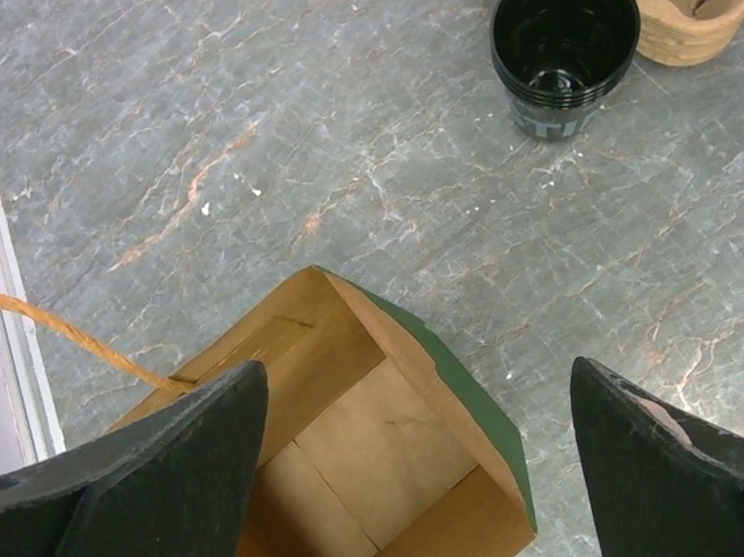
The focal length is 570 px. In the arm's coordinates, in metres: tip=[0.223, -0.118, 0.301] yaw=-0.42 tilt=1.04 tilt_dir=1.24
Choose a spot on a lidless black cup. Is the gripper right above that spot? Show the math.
Lidless black cup: at (564, 23)
Going straight down, the gripper lands at: (432, 376)
Offset right in the picture ≈ 0.069 m
Offset up in the picture ≈ 0.242 m
Picture right, in the arm's axes = (cos(yaw), sin(yaw)) = (cos(-0.42), sin(-0.42)) = (0.913, -0.408)
Picture up, in the arm's axes = (-sin(yaw), cos(yaw)) = (0.408, 0.913)
Move = offset right · picture right + offset up · picture up = 0.069 · (0.913, -0.408) + 0.242 · (0.408, 0.913) = (0.162, 0.193) m
Goal = tip + move = (0.223, -0.118) + (0.162, 0.193) = (0.385, 0.075) m
Length of the move = √(0.162² + 0.193²) = 0.252 m
Lined up (within 0.02 m)? 0.252 ≥ 0.02, so no
